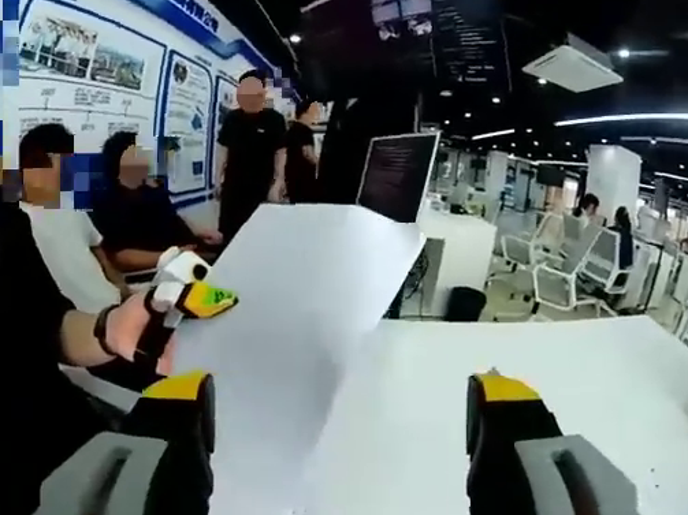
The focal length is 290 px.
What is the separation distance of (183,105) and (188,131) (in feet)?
0.715

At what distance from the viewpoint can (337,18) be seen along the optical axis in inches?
23.96

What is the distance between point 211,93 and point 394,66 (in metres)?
2.169

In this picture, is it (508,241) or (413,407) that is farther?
(508,241)

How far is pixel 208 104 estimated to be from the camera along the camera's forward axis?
2044mm

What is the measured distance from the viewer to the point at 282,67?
3.626 m

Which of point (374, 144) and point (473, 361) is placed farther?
point (374, 144)

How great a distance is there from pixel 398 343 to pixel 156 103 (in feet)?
6.414

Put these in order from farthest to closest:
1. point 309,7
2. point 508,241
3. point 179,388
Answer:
point 508,241
point 309,7
point 179,388

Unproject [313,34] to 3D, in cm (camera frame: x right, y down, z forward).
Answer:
(-9.0, -67.7, 68.0)

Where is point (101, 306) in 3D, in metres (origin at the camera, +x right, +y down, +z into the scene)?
(-0.752, 0.162, 0.652)

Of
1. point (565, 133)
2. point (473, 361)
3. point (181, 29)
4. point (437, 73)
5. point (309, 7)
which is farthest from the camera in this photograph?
point (565, 133)

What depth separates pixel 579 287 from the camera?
95.81 inches

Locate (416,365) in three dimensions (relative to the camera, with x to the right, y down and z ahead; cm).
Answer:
(11.6, 17.3, 42.9)

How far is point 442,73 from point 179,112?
193.9 cm

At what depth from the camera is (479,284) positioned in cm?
200.4

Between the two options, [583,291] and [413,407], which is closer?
[413,407]

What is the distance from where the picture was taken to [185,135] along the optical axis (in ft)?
5.968

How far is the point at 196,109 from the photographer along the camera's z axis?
6.173 feet

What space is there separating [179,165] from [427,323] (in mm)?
2060

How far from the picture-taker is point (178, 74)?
150.0 centimetres

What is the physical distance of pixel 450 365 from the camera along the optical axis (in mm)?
428

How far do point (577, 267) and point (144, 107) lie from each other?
2.928m
